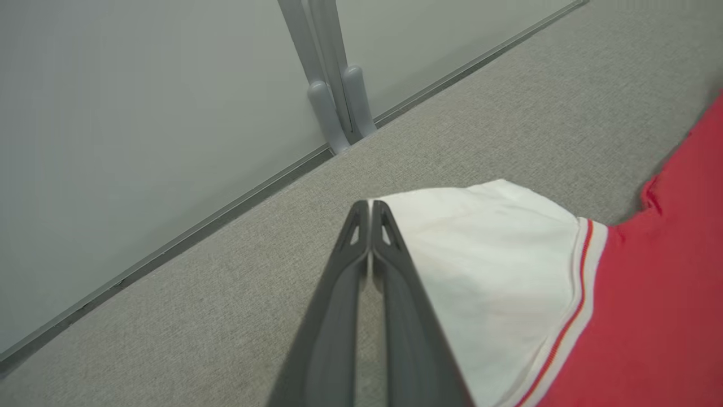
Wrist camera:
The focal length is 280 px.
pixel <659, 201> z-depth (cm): 18.7
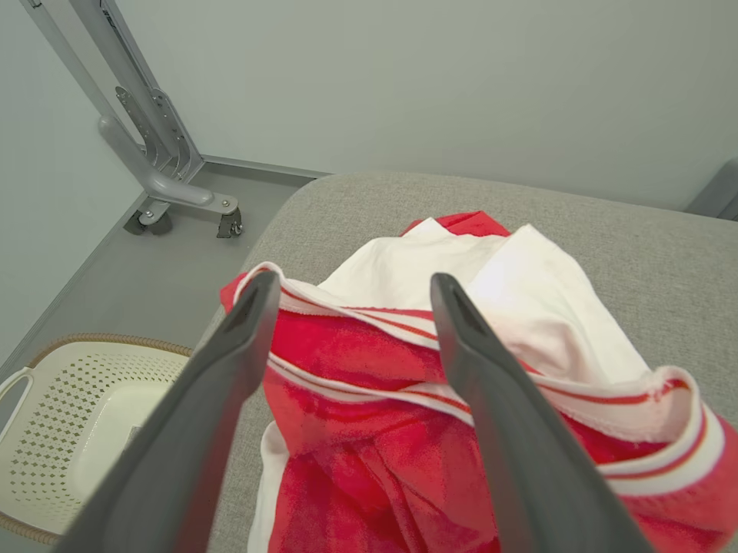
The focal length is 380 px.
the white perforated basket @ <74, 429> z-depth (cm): 51.5
